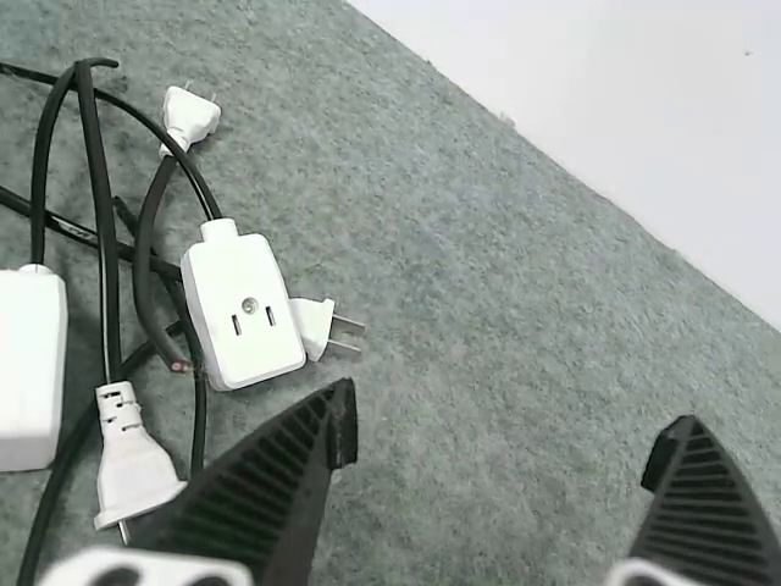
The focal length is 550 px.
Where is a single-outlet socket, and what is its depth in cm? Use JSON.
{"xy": [245, 320], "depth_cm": 19.9}
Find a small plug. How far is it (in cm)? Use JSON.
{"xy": [320, 327], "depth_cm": 22.0}
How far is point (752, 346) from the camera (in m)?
0.404
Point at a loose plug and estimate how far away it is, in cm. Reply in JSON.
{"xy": [128, 464], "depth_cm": 16.0}
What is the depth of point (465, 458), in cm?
22.8
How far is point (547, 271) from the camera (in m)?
0.337
